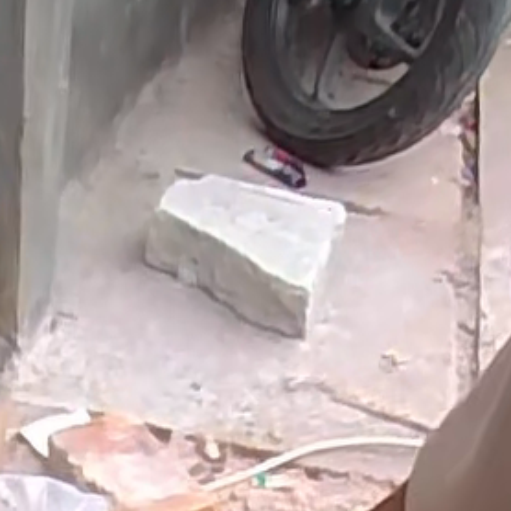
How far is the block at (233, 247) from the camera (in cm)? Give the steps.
Opposite edges: (152, 214), (324, 274)
Real size: about 20.1 cm
Apparent size = sqrt((324 - 152)^2 + (274 - 214)^2) = 182 px
Focal length: about 1160 px
Distance = focal length * real size / apparent size = 1160 * 20.1 / 182 = 128.1 cm
